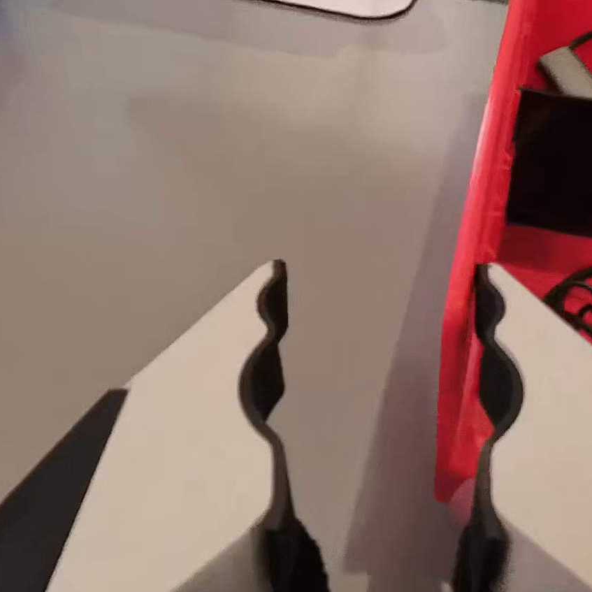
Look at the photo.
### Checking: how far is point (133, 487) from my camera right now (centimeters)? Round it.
The z-distance from the camera to point (133, 487) is 8 centimeters.

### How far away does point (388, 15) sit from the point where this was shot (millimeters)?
Point (388, 15) appears at a camera distance of 412 millimeters.

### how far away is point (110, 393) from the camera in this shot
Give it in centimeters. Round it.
The camera sees point (110, 393) at a depth of 10 centimeters.

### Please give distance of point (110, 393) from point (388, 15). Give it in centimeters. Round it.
Between point (110, 393) and point (388, 15), the distance is 40 centimeters.

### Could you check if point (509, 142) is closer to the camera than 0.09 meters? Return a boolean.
false

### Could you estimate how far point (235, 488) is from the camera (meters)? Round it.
Point (235, 488) lies at roughly 0.08 meters from the camera.

